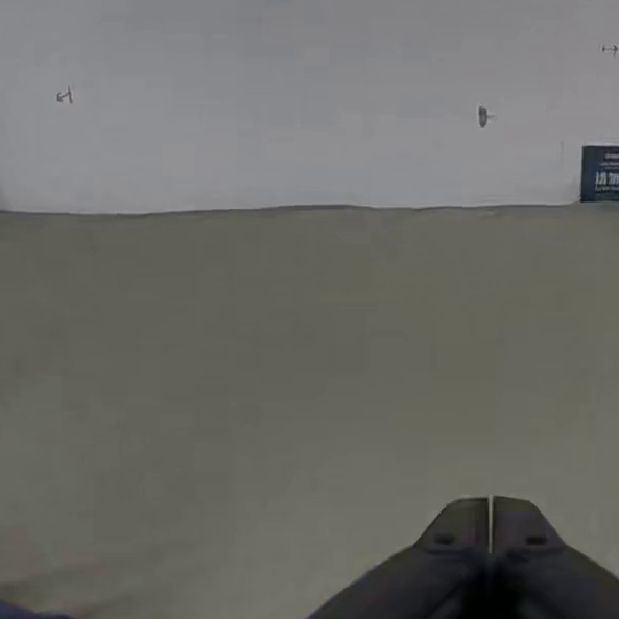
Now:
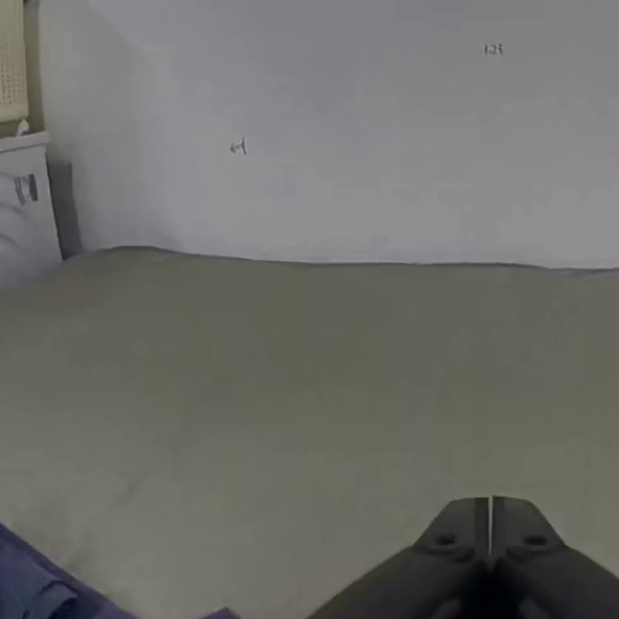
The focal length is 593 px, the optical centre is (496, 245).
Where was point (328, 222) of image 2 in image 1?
[156, 171]
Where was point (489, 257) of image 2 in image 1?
[319, 200]
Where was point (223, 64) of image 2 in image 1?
[51, 9]
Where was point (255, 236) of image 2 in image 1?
[84, 190]
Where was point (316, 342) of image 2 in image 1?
[136, 292]
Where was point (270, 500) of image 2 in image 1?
[78, 453]
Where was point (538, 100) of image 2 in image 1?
[367, 37]
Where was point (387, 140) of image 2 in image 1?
[214, 82]
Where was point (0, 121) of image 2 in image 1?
out of view
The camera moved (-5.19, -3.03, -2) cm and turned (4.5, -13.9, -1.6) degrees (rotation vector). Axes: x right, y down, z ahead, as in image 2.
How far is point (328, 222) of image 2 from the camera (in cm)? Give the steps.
Match in image 1: (156, 171)
Lens distortion: too large to triangulate
Depth by eye ≈ 136.6 cm
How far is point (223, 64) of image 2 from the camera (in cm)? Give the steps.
Match in image 1: (51, 9)
Lens distortion: too large to triangulate
Depth by eye ≈ 131.2 cm
